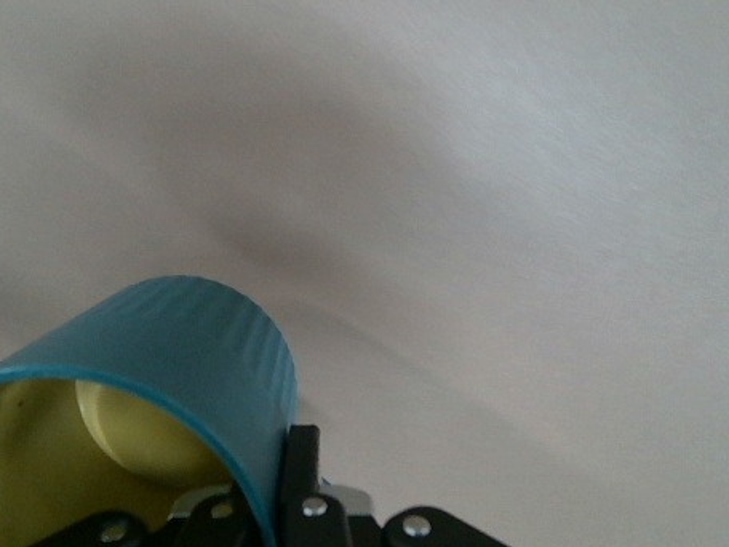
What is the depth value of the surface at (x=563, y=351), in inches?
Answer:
9.4 inches
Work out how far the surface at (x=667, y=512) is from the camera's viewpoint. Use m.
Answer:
0.257 metres
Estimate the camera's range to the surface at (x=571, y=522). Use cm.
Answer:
26.0 centimetres
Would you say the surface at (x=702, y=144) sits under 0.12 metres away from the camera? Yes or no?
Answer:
No
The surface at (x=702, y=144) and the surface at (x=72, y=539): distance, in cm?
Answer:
22.0 centimetres
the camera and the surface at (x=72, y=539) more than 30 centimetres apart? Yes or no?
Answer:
No
